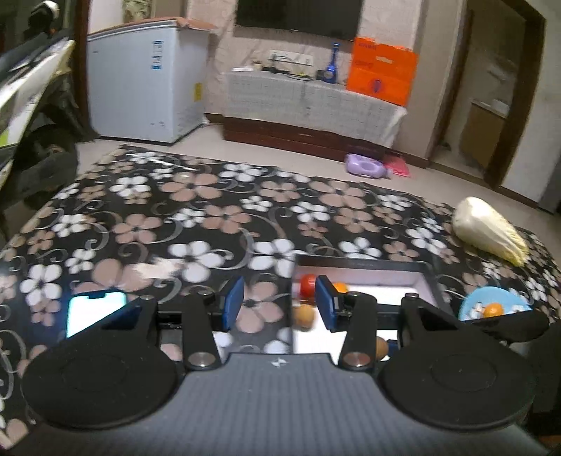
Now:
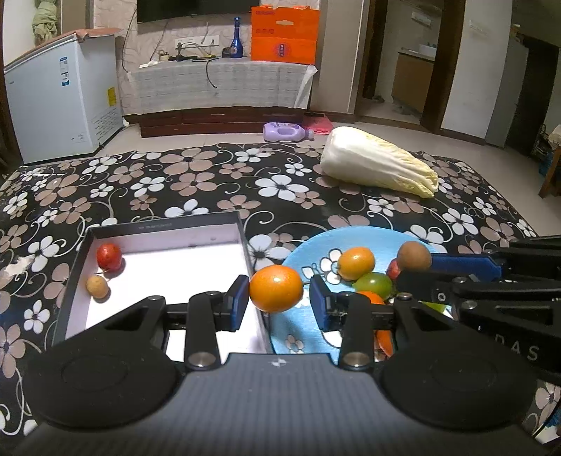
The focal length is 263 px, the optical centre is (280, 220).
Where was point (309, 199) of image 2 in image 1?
[448, 255]
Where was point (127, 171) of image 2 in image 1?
[279, 188]
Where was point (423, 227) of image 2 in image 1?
[516, 290]
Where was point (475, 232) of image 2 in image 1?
[545, 299]
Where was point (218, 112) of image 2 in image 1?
[305, 133]
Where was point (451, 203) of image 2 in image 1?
[530, 272]
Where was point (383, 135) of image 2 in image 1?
[450, 185]
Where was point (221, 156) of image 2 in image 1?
[368, 197]
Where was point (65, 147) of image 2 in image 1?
[143, 129]
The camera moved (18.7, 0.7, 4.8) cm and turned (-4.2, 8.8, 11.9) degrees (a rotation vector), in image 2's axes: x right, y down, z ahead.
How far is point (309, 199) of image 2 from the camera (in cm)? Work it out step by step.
Match in image 1: (448, 255)
Lens distortion: too large to triangulate
Depth by eye ≈ 37.3 cm
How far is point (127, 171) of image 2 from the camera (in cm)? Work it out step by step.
Match in image 1: (279, 188)
Lens distortion: too large to triangulate
Depth by eye ≈ 41.0 cm
